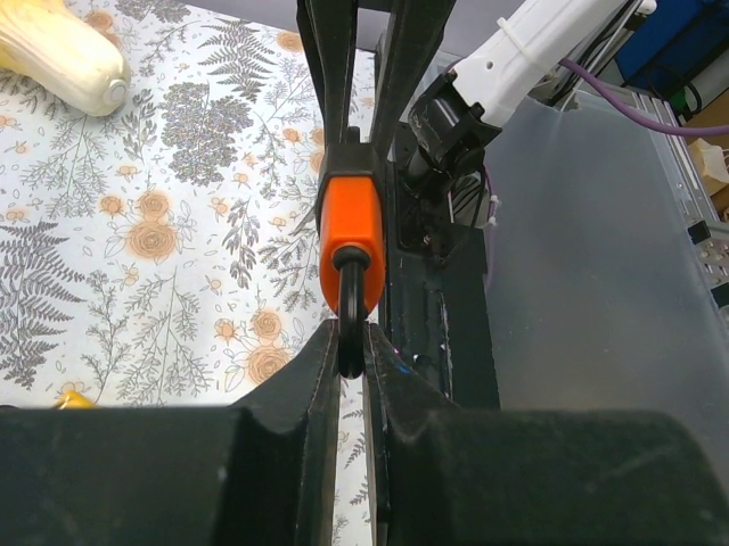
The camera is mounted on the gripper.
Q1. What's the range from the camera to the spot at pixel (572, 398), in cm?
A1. approx. 49.5 centimetres

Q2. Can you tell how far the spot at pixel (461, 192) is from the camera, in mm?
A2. approx. 581 millimetres

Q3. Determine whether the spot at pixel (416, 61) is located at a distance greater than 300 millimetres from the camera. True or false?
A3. false

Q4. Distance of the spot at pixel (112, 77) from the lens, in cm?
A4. approx. 44.3 centimetres

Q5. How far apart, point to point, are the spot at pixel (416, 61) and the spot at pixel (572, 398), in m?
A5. approx. 0.460 metres

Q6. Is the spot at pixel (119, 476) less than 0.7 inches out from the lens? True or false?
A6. false

